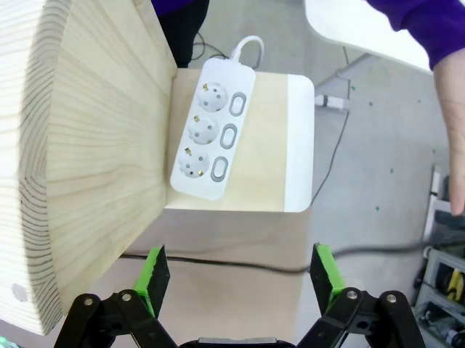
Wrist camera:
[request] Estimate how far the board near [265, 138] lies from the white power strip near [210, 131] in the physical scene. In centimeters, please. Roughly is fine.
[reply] 9
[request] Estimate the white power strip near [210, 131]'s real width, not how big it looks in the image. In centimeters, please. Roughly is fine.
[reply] 7
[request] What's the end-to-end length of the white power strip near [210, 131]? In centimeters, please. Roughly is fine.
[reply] 18
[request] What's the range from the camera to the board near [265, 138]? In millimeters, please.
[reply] 361
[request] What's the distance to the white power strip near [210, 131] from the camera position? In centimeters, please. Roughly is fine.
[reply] 32
